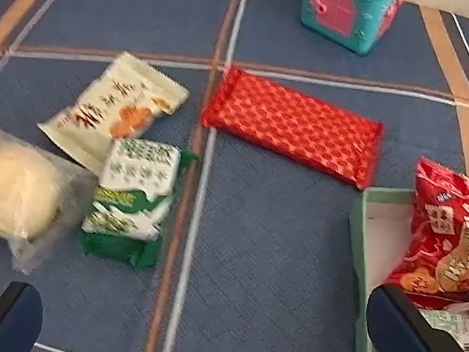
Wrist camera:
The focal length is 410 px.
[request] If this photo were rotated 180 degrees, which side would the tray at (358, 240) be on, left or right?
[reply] left
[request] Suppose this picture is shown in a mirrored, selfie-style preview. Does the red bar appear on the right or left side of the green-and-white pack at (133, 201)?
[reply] left
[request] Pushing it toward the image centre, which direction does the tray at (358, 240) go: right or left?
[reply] left
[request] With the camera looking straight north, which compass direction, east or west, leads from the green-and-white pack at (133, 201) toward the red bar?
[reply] east
